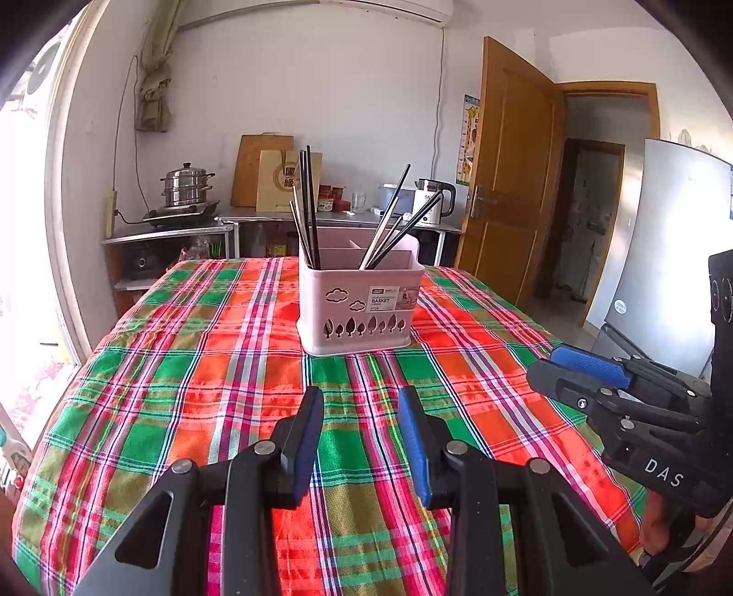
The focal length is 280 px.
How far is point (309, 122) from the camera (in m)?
1.324
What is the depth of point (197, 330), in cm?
34.3
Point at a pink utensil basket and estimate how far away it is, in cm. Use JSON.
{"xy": [352, 311], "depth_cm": 33.3}
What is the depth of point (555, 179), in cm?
143.9
